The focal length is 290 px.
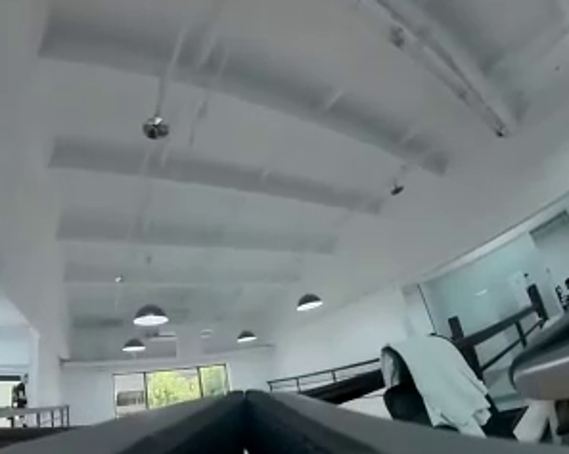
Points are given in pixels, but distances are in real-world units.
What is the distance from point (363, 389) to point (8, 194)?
2.892 meters

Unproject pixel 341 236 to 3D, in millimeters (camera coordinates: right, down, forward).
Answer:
(1123, 182, 5654)

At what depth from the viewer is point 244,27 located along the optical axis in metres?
2.150

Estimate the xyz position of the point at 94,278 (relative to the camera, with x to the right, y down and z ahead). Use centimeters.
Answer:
(-319.6, 86.0, 418.5)

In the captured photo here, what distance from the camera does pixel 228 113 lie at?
287.9cm

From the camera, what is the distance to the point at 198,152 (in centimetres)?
321.5

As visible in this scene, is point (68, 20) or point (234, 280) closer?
point (68, 20)

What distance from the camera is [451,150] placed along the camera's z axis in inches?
164.26

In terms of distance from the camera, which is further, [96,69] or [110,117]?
[110,117]

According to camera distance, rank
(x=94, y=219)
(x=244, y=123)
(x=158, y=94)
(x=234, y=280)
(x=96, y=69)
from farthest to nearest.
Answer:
1. (x=234, y=280)
2. (x=94, y=219)
3. (x=244, y=123)
4. (x=158, y=94)
5. (x=96, y=69)

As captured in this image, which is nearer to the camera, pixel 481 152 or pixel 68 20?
pixel 68 20

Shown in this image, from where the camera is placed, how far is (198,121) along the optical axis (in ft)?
9.307

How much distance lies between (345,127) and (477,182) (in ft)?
7.812

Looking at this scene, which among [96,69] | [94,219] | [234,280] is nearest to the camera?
[96,69]

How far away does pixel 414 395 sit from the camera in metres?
0.826

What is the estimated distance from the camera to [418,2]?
2.018 metres

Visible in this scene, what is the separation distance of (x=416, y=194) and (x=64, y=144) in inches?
201.92

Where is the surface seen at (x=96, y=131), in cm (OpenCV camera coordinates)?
(-192.3, -104.5, 256.5)

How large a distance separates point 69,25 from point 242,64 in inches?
59.35

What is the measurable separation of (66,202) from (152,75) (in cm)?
221.0

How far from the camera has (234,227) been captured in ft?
14.940

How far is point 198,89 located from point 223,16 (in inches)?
28.33

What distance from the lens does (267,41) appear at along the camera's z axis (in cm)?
230.5
